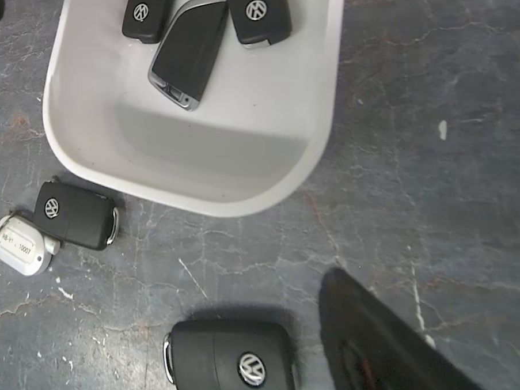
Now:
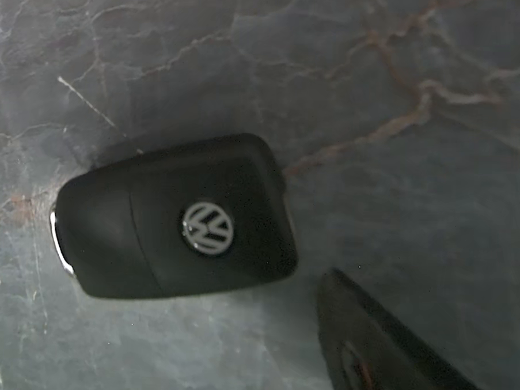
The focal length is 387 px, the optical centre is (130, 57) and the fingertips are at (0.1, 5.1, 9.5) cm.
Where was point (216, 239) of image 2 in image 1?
[255, 377]
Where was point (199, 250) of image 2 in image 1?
[246, 381]
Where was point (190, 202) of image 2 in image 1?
[245, 352]
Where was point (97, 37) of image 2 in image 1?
[204, 243]
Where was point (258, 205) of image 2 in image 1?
[280, 364]
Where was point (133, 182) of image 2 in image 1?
[216, 333]
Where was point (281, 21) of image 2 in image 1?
[301, 268]
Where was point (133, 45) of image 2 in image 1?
[224, 255]
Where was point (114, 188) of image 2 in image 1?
[206, 334]
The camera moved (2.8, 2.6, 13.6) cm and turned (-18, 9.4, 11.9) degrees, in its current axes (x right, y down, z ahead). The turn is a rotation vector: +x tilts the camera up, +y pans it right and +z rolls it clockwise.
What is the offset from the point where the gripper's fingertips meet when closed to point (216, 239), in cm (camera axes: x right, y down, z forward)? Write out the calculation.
In image 1: (255, 377)
Lens distortion: small, but non-square pixels can throw off triangulation
Depth: about 9.2 cm
Right of the camera: about 2.1 cm
Down from the camera: about 4.1 cm
Offset = (right, down, depth) - fingertips = (2.1, 4.1, 9.2) - (0.1, 5.1, 9.5) = (2.0, -1.0, -0.3) cm
Is that point where the fingertips would close? maybe
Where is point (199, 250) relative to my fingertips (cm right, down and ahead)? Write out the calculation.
In image 1: (246, 381)
Lens distortion: small, but non-square pixels can throw off triangulation
Depth: about 9.4 cm
Right of the camera: about 1.7 cm
Down from the camera: about 4.4 cm
Offset = (right, down, depth) - fingertips = (1.7, 4.4, 9.4) - (0.1, 5.1, 9.5) = (1.6, -0.7, -0.1) cm
Is that point where the fingertips would close? yes
